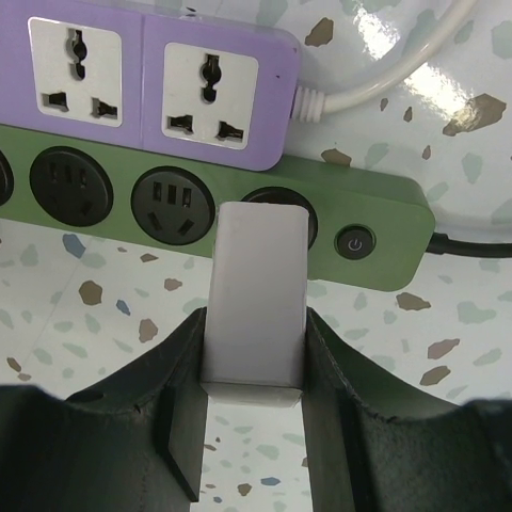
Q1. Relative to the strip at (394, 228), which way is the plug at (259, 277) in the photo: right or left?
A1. Left.

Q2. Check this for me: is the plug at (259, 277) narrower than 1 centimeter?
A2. No.

